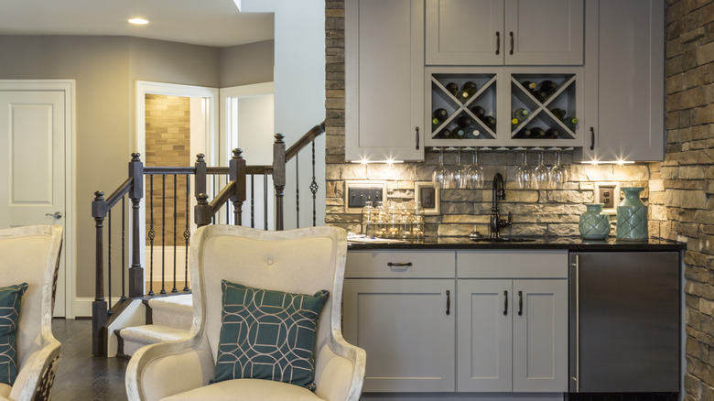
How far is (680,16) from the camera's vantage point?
3613 mm

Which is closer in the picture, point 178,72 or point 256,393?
point 256,393

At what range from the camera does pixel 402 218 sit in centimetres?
392

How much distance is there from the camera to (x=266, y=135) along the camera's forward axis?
6988 mm

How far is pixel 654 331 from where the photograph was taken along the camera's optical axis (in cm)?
352

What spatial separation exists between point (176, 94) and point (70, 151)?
106 cm

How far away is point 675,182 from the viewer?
3701 mm

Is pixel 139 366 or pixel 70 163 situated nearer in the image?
pixel 139 366

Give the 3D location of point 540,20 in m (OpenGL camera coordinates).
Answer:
(1.03, 1.01, -3.75)

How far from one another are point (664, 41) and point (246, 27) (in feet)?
10.9

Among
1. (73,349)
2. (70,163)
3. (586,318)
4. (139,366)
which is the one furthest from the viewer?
(70,163)

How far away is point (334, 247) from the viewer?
108 inches

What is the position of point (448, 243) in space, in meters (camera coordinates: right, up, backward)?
(0.49, -0.23, -3.54)

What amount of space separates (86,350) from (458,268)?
280 cm

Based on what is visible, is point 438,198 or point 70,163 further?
point 70,163

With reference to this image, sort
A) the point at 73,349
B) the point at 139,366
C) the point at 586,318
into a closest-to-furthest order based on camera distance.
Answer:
the point at 139,366, the point at 586,318, the point at 73,349

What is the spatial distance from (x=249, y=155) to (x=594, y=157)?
406 cm

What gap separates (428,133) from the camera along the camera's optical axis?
378 cm

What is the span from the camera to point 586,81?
3.77m

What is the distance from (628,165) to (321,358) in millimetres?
2431

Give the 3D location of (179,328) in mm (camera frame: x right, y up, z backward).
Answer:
(-1162, -837, -4395)

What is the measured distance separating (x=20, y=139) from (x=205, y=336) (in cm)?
431

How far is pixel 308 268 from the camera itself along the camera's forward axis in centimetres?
271
